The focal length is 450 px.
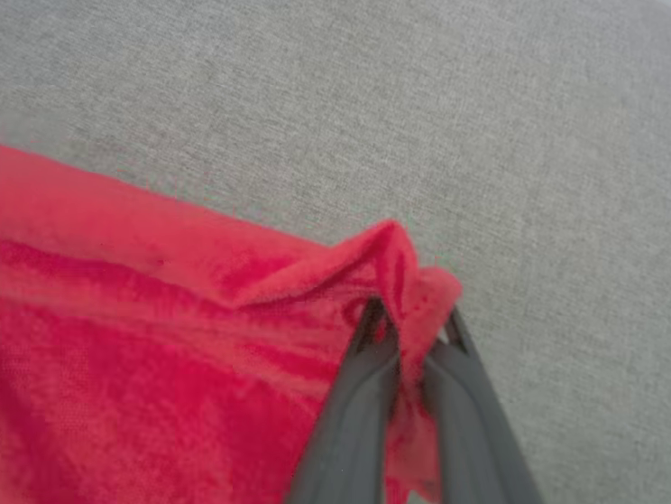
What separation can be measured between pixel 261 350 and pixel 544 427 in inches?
4.44

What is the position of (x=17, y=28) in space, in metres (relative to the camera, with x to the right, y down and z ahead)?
(-0.132, -0.094, 0.203)

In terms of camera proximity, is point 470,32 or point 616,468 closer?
point 616,468

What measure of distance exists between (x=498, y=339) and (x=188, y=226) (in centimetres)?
12.3

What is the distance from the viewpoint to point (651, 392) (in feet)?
0.556

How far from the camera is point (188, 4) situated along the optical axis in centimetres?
21.4

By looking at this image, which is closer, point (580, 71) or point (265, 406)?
point (265, 406)

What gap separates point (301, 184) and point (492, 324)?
0.097 m

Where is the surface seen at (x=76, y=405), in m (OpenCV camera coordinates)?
(-0.086, 0.051, 0.159)

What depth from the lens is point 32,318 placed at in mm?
166

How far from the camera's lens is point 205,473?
154mm

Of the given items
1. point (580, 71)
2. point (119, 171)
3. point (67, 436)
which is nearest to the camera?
point (67, 436)

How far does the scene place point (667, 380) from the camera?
17.2 cm

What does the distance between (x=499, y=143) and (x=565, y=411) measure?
123 mm

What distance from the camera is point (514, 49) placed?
0.224 metres

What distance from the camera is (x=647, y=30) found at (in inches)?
9.71

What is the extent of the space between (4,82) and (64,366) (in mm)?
118

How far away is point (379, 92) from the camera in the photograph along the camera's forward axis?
0.205 m

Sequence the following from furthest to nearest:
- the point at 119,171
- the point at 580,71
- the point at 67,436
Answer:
1. the point at 580,71
2. the point at 119,171
3. the point at 67,436

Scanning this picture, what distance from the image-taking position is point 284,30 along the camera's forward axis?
21.3cm

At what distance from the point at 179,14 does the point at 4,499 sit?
198 millimetres

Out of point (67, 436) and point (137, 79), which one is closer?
point (67, 436)

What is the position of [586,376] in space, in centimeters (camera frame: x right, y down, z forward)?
(10.4, 5.2, 17.0)
